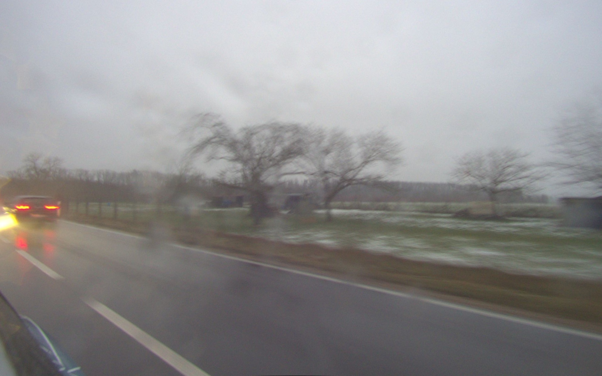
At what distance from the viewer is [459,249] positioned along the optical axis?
1347 centimetres

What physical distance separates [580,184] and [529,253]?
10.3 metres

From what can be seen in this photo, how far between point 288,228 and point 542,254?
14.7 m

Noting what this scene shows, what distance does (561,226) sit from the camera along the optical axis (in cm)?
2708

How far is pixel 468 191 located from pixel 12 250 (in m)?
37.4

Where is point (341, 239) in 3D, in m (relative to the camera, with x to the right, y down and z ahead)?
(2.39, 2.67, 16.43)

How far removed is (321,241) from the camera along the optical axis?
1593 centimetres

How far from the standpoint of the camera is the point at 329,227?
80.3 feet

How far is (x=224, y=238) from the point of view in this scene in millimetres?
14740

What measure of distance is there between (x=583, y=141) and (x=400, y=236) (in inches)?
438

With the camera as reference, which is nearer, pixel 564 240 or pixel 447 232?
pixel 564 240

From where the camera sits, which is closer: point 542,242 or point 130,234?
point 130,234

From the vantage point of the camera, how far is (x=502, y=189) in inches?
1381

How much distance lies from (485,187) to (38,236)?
38.7m

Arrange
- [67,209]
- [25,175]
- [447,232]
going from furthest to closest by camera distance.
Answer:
[25,175] > [447,232] > [67,209]

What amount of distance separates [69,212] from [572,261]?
2019 cm

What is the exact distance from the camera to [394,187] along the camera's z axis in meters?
26.1

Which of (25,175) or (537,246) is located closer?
(537,246)

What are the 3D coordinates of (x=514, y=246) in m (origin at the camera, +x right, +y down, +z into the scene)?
(10.49, 2.76, 15.04)

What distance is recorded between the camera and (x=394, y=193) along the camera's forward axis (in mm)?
25990

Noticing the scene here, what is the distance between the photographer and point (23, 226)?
507 inches

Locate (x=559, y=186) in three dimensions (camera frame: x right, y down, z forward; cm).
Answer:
(1610, -4, 1915)

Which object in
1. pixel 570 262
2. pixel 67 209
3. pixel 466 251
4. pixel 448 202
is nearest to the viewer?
pixel 570 262
